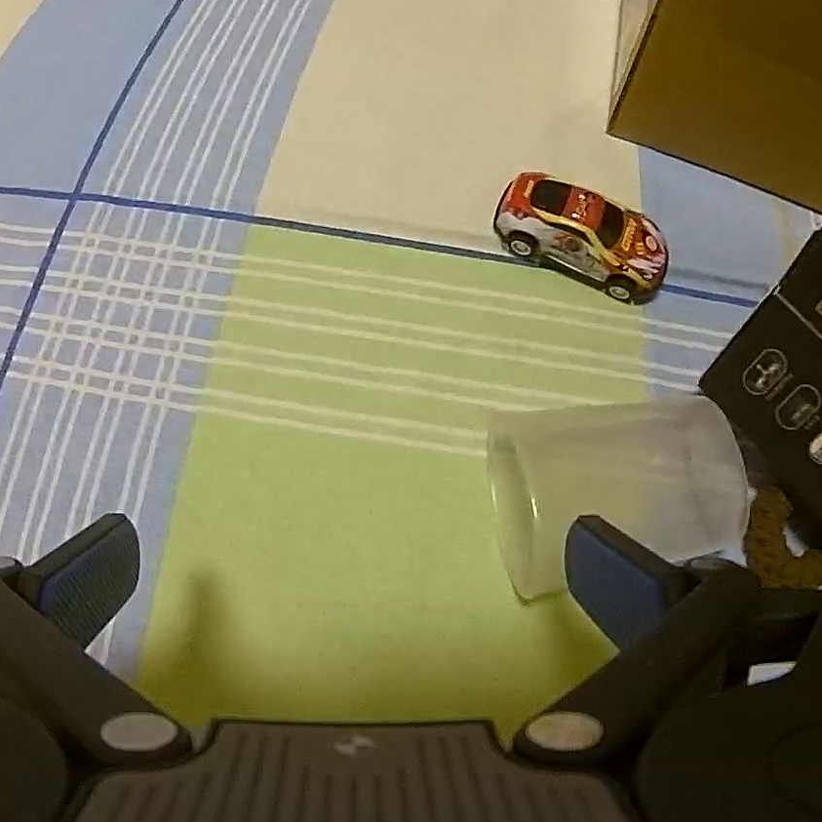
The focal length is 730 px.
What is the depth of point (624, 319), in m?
0.24
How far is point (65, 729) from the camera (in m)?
0.06
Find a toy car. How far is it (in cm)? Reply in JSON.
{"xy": [581, 236], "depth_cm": 23.7}
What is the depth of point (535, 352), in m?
0.24
